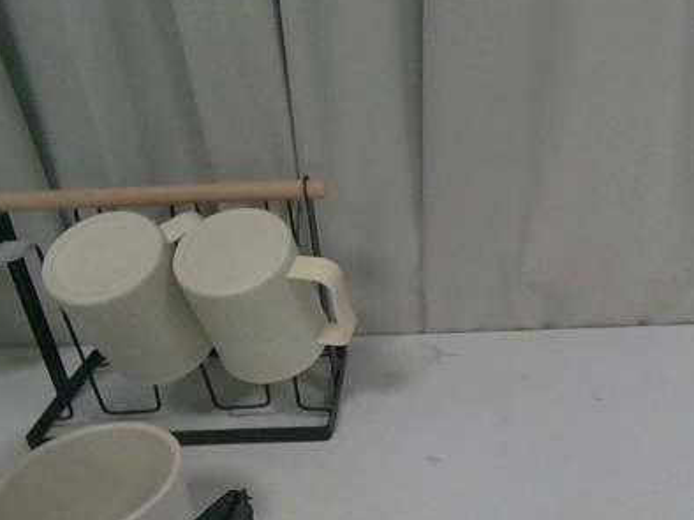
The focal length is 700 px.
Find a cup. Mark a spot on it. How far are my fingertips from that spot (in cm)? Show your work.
Where the fingertips would meet: at (506, 494), depth ≈ 10.0 cm
Cup: at (242, 270), depth ≈ 42.4 cm
Ahead = object depth - fingertip depth = 42.4 - 10.0 = 32.4 cm
Right of the fingertips ≈ -13.4 cm
Down from the fingertips ≈ -6.2 cm
Distance = √(ahead² + right² + down²) = √(32.4² + (-13.4)² + (-6.2)²) = 35.6 cm
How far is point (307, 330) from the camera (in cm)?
46.9
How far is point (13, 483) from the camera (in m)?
0.363
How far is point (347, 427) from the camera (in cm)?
53.5
